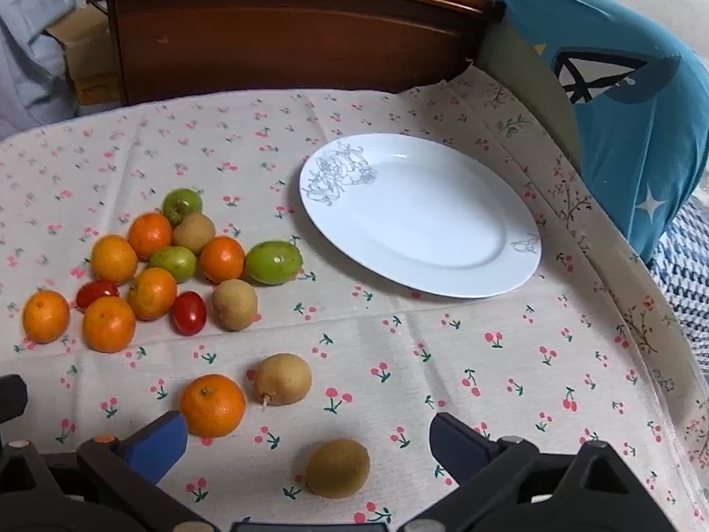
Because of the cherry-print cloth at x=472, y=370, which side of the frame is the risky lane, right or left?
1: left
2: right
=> 2: right
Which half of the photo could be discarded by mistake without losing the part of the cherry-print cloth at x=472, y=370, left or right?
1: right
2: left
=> 2: left
